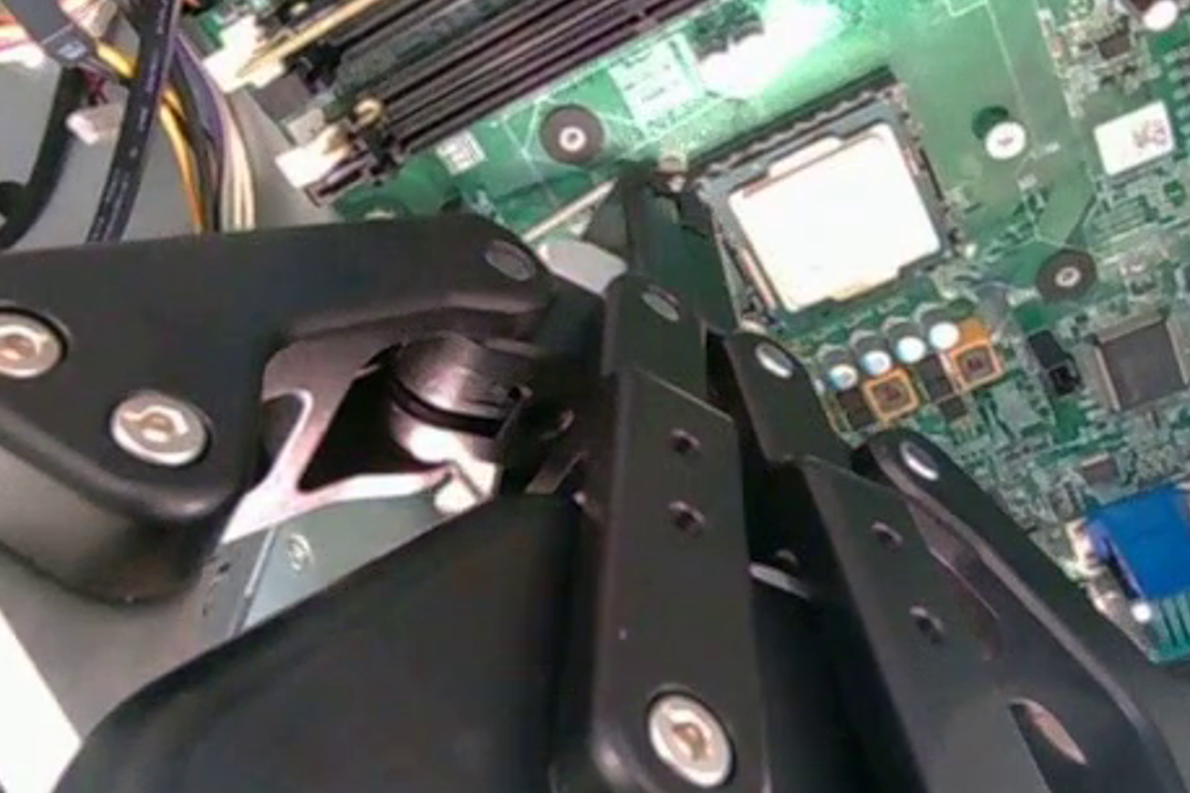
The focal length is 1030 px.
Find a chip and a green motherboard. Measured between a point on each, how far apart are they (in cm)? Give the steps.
Chip: pixel (1139, 360), depth ≈ 22.2 cm
Green motherboard: pixel (1025, 279), depth ≈ 21.5 cm
Gap in the image plane ≈ 3.3 cm
Depth gap = 22.2 - 21.5 = 0.7 cm
Total distance = √(gap in the image plane² + depth gap²) = √(3.3² + 0.7²) = 3.4 cm
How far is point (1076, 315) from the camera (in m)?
0.219
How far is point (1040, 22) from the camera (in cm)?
18.6
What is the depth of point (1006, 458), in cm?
23.9
